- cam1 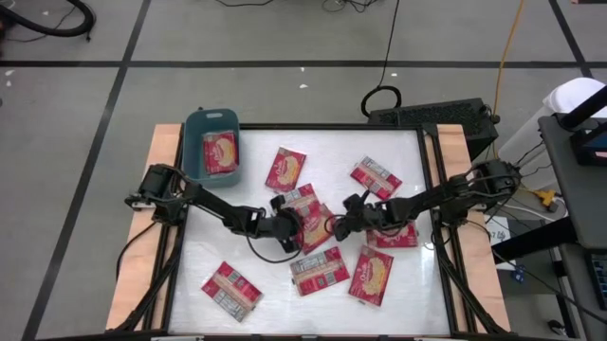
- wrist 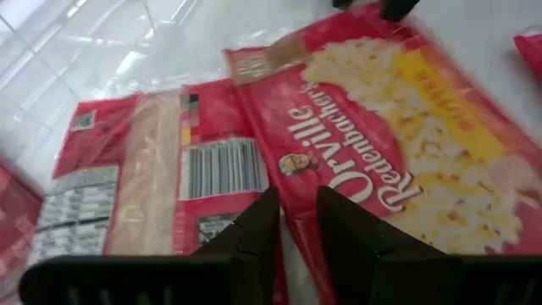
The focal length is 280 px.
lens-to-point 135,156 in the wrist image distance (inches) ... 5.0
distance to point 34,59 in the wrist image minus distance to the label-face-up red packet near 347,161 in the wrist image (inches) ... 3.6
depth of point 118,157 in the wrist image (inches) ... 5.1
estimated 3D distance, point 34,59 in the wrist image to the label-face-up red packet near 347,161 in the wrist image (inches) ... 9.4
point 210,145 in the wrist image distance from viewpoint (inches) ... 5.0
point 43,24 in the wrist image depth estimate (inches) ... 8.8
